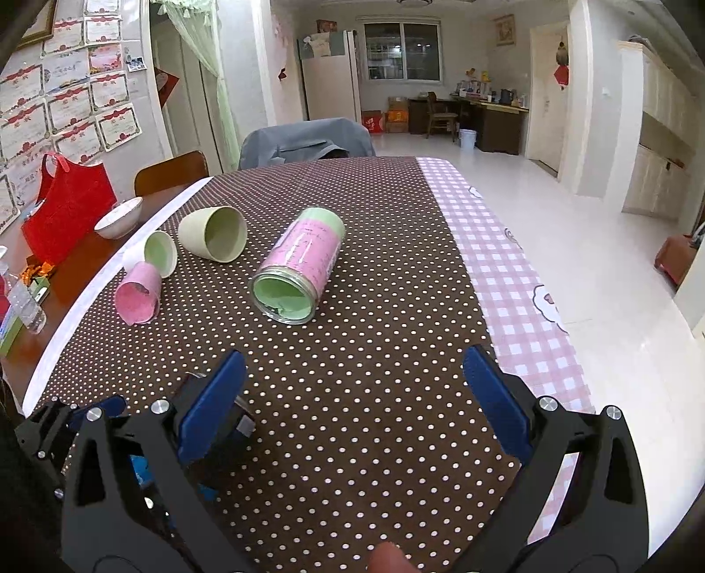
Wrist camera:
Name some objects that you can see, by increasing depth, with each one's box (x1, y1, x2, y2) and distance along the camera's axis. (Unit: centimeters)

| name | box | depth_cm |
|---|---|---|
| pink cup | [114, 261, 162, 325] | 28.9 |
| light green cup | [122, 230, 178, 279] | 34.9 |
| light green cup | [178, 206, 247, 263] | 36.4 |
| brown wooden chair | [134, 150, 209, 197] | 86.5 |
| gray jacket | [239, 118, 376, 170] | 89.5 |
| black cylindrical object | [499, 89, 512, 105] | 277.5 |
| white refrigerator | [297, 31, 362, 123] | 281.4 |
| white bucket | [460, 129, 477, 151] | 315.0 |
| brown wooden chair | [426, 91, 457, 142] | 360.1 |
| cardboard box | [388, 96, 409, 112] | 405.7 |
| cardboard box | [362, 110, 384, 134] | 407.4 |
| cardboard box | [386, 122, 408, 133] | 417.0 |

